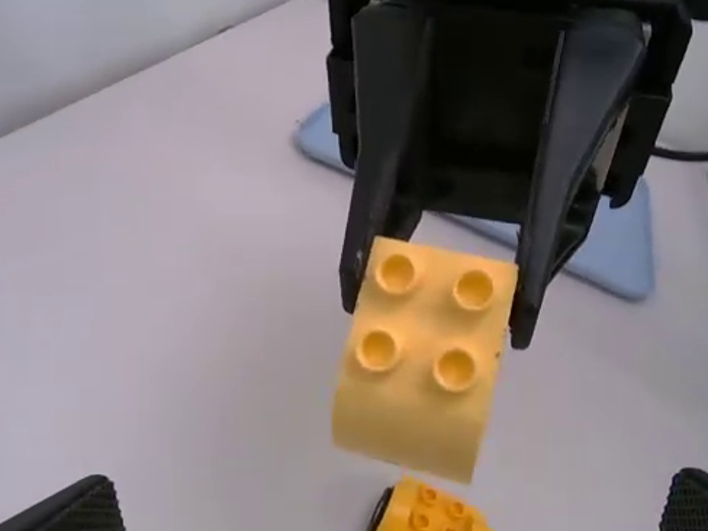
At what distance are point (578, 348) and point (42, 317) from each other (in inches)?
15.00

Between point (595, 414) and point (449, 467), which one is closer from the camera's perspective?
point (449, 467)

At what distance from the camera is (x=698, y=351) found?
481 mm

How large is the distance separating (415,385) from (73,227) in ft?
1.21

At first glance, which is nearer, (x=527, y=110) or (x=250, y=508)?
(x=527, y=110)

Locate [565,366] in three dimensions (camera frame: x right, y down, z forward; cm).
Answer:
(16.4, 7.8, 42.5)

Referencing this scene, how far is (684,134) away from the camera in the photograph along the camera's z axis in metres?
0.80

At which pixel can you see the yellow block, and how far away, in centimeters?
(427,357), 11.1 centimeters

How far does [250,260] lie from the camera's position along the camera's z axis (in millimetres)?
429

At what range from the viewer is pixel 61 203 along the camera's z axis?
425mm

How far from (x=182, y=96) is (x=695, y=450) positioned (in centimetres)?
55.2

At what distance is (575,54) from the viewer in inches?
5.28

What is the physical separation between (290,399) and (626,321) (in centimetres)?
31.7

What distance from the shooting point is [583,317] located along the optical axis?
478 millimetres

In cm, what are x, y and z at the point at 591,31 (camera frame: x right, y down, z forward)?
(5.8, -5.7, 13.6)

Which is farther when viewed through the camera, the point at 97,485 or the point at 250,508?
the point at 250,508

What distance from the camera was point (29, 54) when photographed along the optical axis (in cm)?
48.5

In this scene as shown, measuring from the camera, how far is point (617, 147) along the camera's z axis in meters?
0.16
